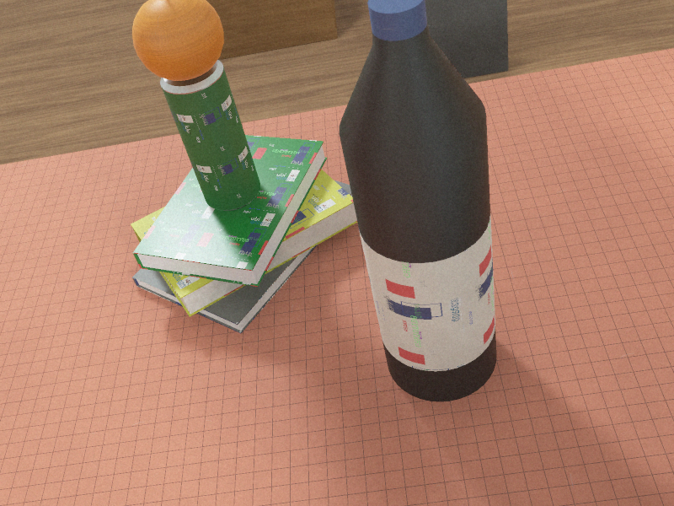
Which lies at a shorter distance from the camera: the surface at column 259, row 132 or the can at column 214, row 138?
the can at column 214, row 138
Quick one: depth of the bottle at column 423, row 207? Use cm.
45.0 centimetres
Pick the nearer of the surface at column 482, row 255 and the surface at column 179, row 170.
the surface at column 482, row 255
Could you work out the distance between the bottle at column 423, row 207 and the book at column 237, row 232? Use cm.
26.8 centimetres
What's the range from the camera to the book at column 237, row 232? Use cm.
67.9 centimetres
The surface at column 6, row 283 is how far from the can at column 214, row 138? Use cm.
29.6 centimetres
